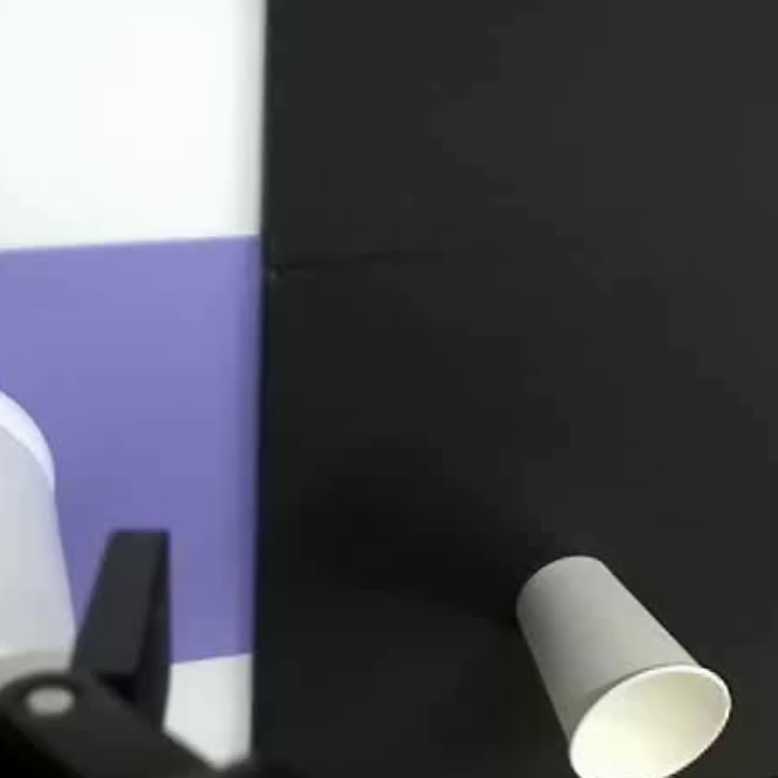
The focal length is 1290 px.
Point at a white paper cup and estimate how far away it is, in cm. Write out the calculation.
Location: (605, 646)
Endpoints: (517, 598), (688, 766)
Size in the image = √((688 - 517)² + (766 - 598)²) = 240 px
Real size ≈ 12.8 cm
Distance = focal length × real size / size in the image = 1290 × 12.8 / 240 = 68.8 cm
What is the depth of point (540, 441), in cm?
69.6
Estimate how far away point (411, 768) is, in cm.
82.8
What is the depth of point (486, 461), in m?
0.69
